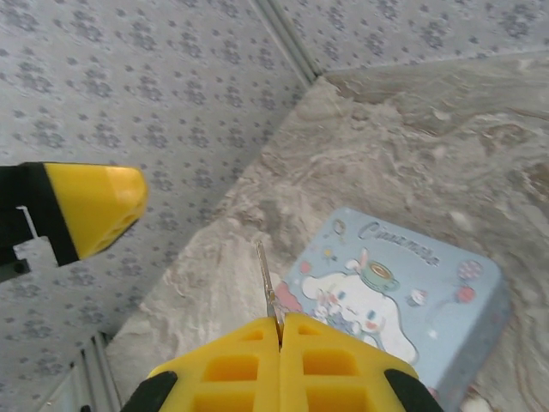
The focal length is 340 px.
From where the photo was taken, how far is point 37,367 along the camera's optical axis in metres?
0.618

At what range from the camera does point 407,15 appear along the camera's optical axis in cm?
52.8

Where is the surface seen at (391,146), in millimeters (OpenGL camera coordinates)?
(169, 87, -486)

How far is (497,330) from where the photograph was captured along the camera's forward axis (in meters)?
0.269

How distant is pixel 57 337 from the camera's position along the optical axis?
0.625m

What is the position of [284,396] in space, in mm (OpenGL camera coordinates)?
(1, -32, -56)

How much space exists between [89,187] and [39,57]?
0.477m

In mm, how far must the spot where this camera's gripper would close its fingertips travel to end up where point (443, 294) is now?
205

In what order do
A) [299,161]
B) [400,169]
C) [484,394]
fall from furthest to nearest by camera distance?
1. [299,161]
2. [400,169]
3. [484,394]

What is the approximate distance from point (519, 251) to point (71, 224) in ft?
1.193

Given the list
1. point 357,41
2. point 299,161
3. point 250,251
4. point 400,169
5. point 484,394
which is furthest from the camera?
point 357,41

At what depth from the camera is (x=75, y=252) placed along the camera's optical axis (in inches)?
7.47

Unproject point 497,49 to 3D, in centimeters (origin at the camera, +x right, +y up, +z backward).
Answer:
(32.1, 22.8, -48.1)

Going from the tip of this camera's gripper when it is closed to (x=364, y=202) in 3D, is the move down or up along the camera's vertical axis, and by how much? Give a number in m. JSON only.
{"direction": "up", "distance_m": 0.040}

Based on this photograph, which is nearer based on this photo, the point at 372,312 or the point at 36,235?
the point at 36,235

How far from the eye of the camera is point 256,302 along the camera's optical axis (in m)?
0.461

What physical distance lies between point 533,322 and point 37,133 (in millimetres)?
683

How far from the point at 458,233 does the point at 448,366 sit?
169 millimetres

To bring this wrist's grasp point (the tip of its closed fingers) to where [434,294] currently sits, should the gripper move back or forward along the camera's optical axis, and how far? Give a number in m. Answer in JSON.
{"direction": "forward", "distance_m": 0.162}

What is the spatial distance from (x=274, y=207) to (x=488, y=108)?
33.2 cm

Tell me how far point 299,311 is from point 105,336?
1.705ft

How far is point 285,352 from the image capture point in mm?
70

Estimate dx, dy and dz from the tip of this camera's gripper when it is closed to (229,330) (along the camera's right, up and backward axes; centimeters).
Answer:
(-6.5, -13.5, -36.8)

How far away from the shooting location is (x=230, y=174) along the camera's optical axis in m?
0.755

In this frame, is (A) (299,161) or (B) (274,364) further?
(A) (299,161)

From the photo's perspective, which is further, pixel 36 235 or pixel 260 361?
pixel 36 235

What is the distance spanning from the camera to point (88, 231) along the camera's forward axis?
0.186m
